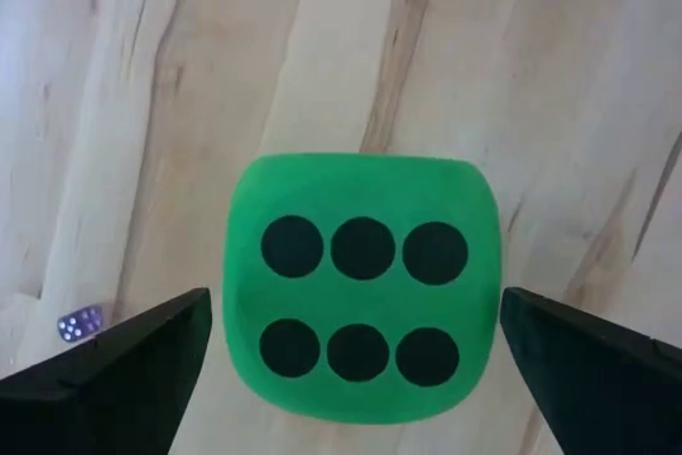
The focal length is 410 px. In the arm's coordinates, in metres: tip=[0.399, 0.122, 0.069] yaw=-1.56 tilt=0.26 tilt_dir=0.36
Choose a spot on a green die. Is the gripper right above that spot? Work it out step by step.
Green die: pixel (359, 298)
Going straight down, the gripper lands at: (359, 302)
Gap right in the image ≈ 0.000 m
Gap up in the image ≈ 0.001 m
Image right, in the arm's axes = (cos(yaw), sin(yaw)) = (cos(-1.56), sin(-1.56)) = (0.011, -1.000)
Image up, in the arm's axes = (-sin(yaw), cos(yaw)) = (1.000, 0.011)
Move = gap right × image right + gap up × image up = 0.000 × (0.011, -1.000) + 0.001 × (1.000, 0.011) = (0.001, 0.000) m
New position = tip + move = (0.399, 0.122) + (0.001, 0.000) = (0.400, 0.122) m
Length of the move = √(0.001² + 0.000²) = 0.001 m
Lined up (within 0.02 m)? 0.001 < 0.02, so yes
